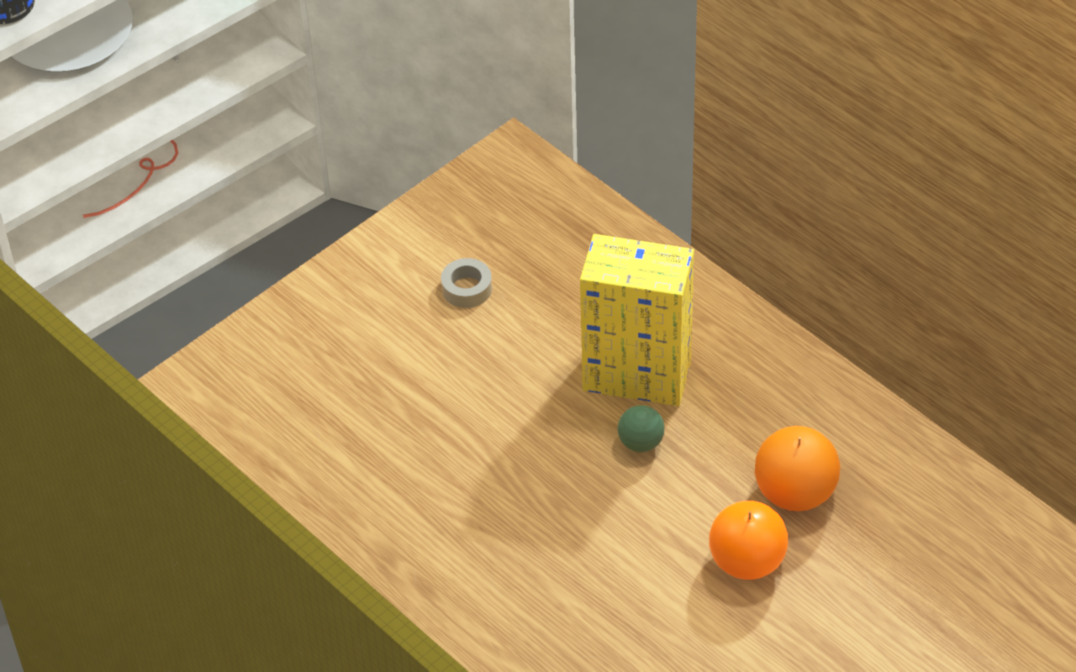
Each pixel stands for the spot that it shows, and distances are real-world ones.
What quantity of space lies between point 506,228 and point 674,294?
1.124 feet

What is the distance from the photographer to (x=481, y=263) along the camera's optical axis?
2.770 metres

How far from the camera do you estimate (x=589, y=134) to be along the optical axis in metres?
4.233

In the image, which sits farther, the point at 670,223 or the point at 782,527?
the point at 670,223

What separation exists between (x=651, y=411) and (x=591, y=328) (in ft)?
0.330

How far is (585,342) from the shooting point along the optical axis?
262.0 cm

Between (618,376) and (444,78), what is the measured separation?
128.3cm

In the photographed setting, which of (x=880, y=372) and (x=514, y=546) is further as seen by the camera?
(x=880, y=372)

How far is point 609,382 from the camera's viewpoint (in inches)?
104.71

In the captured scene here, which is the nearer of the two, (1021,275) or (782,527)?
(782,527)

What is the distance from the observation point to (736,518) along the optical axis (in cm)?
249.0

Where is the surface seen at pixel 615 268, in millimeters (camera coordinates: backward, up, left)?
(-2557, 65, -75)

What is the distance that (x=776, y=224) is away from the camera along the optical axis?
3241 mm

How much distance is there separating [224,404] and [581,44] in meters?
1.814

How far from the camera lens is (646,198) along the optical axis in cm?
414.0

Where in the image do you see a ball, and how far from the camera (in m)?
[640, 428], 2.594 m

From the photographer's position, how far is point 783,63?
303.6cm

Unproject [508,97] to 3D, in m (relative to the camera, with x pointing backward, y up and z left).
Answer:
(-3.820, 0.343, 0.042)
